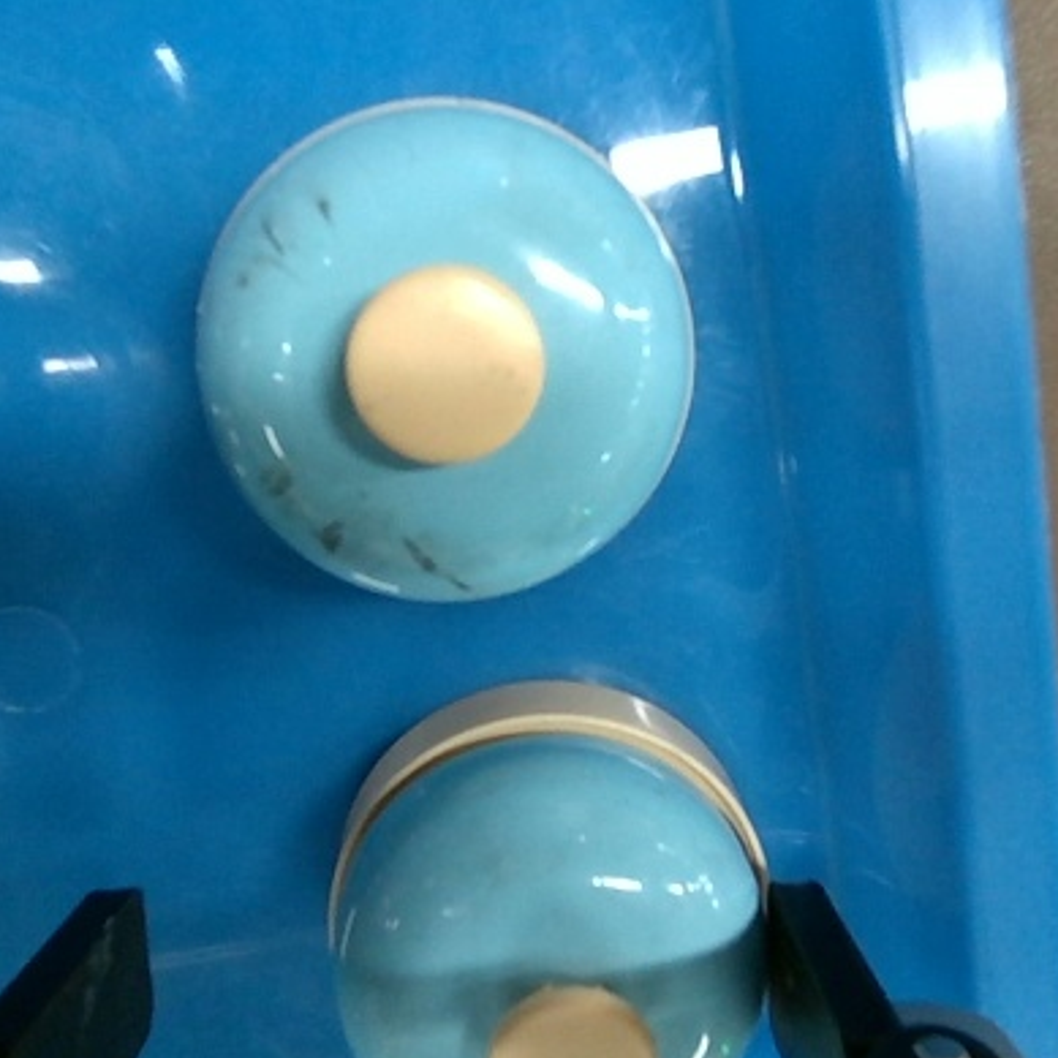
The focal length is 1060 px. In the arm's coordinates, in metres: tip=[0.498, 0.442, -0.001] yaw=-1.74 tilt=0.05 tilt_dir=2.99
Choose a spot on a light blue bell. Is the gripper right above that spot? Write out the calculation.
Light blue bell: pixel (548, 966)
Spot straight below the gripper: (456, 904)
Offset right in the image ≈ 0.014 m
Offset up in the image ≈ 0.013 m (measured in the arm's xy plane; from this camera angle, the point appears below the landing spot)
Image right, in the arm's axes = (cos(yaw), sin(yaw)) = (cos(-1.74), sin(-1.74)) = (-0.168, -0.986)
Image up, in the arm's axes = (-sin(yaw), cos(yaw)) = (0.986, -0.168)
Move = offset right * image right + offset up * image up = 0.014 * (-0.168, -0.986) + 0.013 * (0.986, -0.168) = (0.010, -0.016) m
Goal = tip + move = (0.498, 0.442) + (0.010, -0.016) = (0.508, 0.426) m
Distance to move = sqrt(0.010^2 + (-0.016)^2) = 0.019 m
Lined up (within 0.02 m)? 0.019 < 0.02, so yes
